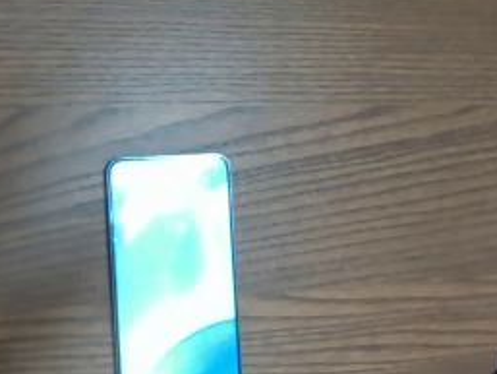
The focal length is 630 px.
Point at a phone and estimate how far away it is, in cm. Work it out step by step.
Pixel: (167, 190)
Edges: (113, 291), (235, 285)
Size in pixels = √((235 - 113)² + (291 - 285)²) = 122 px
Real size ≈ 7.4 cm
Distance = focal length × real size / size in pixels = 630 × 7.4 / 122 = 38.2 cm
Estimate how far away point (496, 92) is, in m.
0.45
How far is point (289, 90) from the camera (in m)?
0.41
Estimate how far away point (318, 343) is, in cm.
40.5
